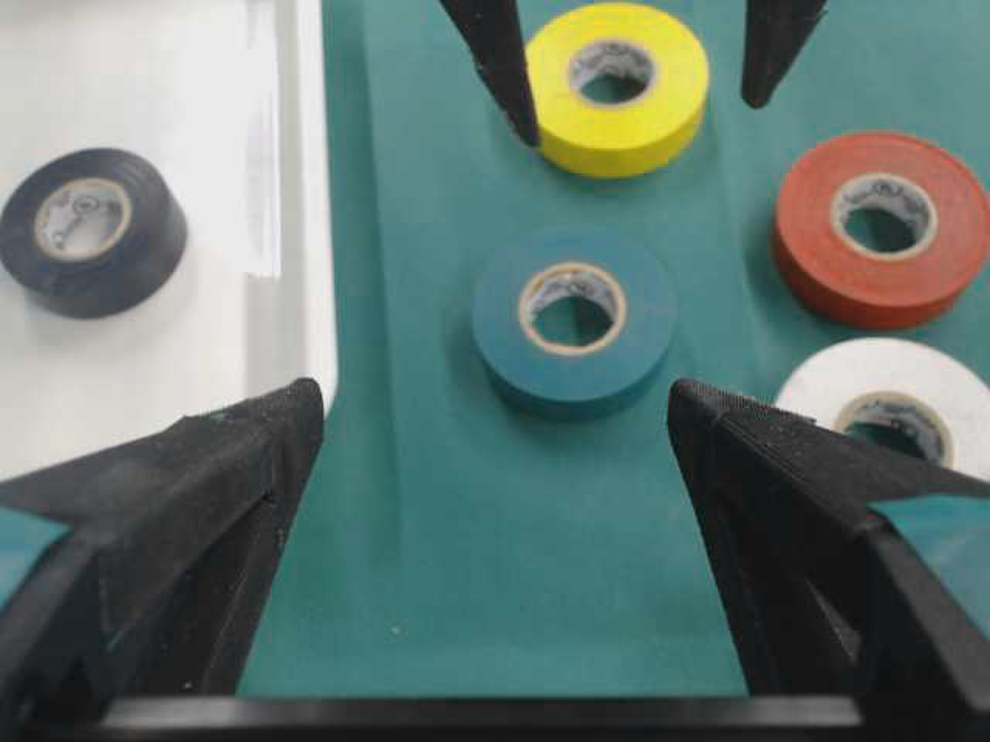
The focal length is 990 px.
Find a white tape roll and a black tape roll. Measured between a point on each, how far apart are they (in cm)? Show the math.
White tape roll: at (902, 385), depth ≈ 31.9 cm
Black tape roll: at (95, 224), depth ≈ 39.0 cm
Offset across the image ≈ 29.7 cm
Depth offset = 39.0 − 31.9 = 7.1 cm
Straight-line distance = √(offset across the image² + depth offset²) = √(29.7² + 7.1²) = 30.5 cm
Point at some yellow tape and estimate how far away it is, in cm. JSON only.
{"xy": [621, 39], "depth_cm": 39.5}
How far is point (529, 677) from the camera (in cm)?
30.7
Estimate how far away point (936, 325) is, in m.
0.35
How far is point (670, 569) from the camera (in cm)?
31.8
